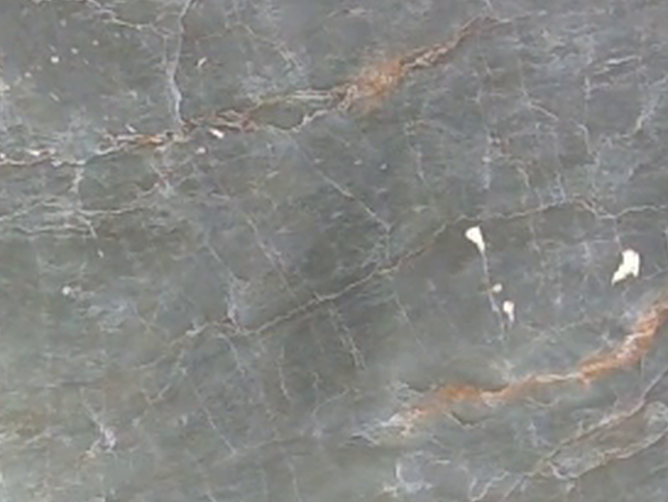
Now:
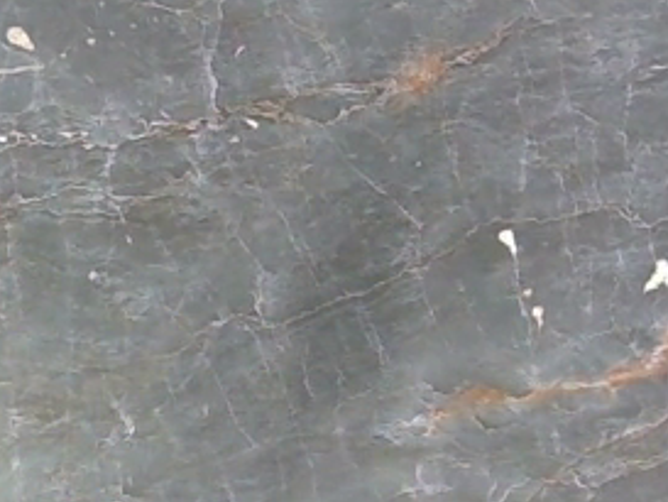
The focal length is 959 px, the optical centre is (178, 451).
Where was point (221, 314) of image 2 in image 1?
[195, 323]
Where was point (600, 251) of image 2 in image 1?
[567, 243]
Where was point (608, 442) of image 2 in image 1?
[584, 432]
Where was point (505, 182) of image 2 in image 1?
[470, 180]
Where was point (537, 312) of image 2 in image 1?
[507, 307]
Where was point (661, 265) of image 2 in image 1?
[628, 255]
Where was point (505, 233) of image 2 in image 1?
[472, 231]
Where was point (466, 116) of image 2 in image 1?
[428, 117]
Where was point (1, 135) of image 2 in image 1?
out of view
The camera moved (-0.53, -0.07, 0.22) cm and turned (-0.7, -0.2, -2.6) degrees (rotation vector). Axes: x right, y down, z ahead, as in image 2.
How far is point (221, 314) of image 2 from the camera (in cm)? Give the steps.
Same point in image 1: (195, 323)
Lens distortion: small
Corrected for the turn = (195, 323) rotated by (0.7, 0.2, 2.6) degrees = (204, 312)
Parallax in x = 204 - 221 = -17 px
Pixels from centre = 204 - 178 = 26 px
Depth = (focal length * move right - pixels from centre * move ahead) / parallax = (959 * (-0.53) - 26 * 0.22) / (-17) = (-508.27 - 5.72) / (-17) = -513.99 / (-17) = 30.2 cm
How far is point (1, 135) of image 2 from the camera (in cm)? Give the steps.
Same point in image 1: out of view, so can't triangulate
Depth by eye ~ 29.3 cm
